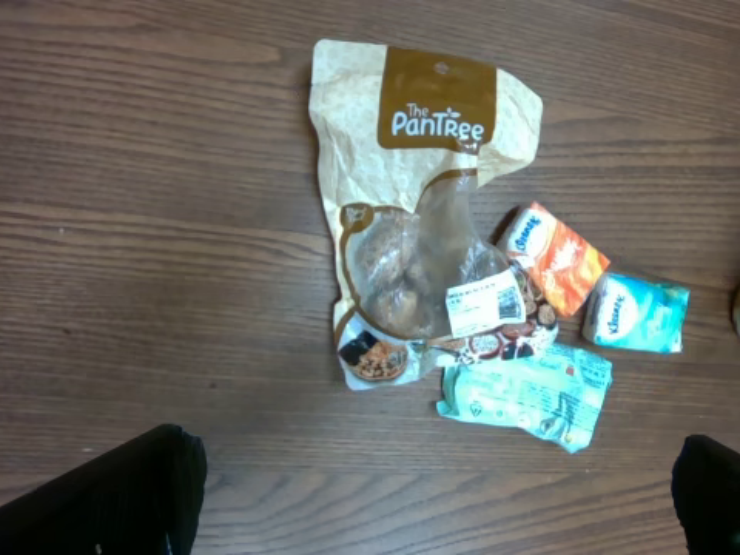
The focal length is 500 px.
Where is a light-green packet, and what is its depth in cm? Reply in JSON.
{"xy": [535, 393], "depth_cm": 34.5}
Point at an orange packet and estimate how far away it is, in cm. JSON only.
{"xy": [546, 247], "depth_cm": 34.7}
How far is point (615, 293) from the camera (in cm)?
35.9
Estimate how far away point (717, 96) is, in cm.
42.1
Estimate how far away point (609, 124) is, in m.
0.394
